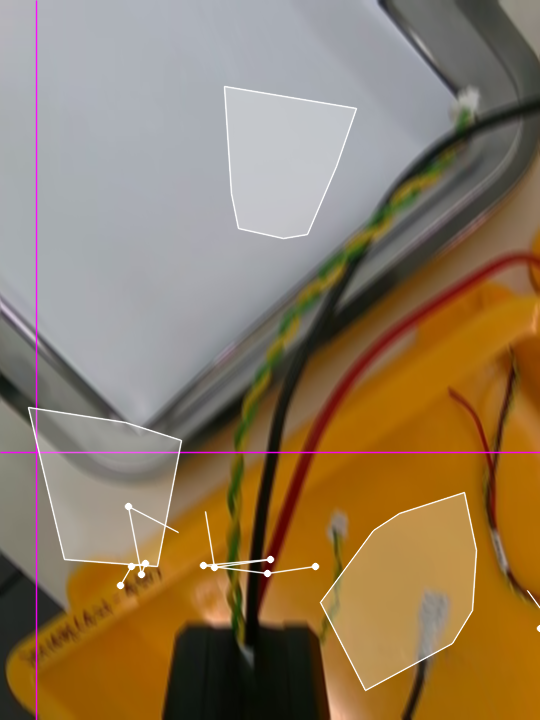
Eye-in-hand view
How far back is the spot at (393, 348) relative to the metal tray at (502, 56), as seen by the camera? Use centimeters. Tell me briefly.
7.0cm more distance.
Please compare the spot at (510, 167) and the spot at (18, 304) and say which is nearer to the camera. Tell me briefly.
The spot at (510, 167), it seems.
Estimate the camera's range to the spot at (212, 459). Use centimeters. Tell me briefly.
Around 30.1cm.
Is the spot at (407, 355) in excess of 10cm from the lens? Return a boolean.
true
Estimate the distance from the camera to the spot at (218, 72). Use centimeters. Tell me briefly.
Roughly 24.2cm.
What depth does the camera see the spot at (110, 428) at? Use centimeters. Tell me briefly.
28.5cm.
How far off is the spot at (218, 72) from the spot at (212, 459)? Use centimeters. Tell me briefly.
Approximately 18.4cm.
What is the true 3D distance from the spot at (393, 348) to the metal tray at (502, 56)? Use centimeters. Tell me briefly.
About 12.8cm.
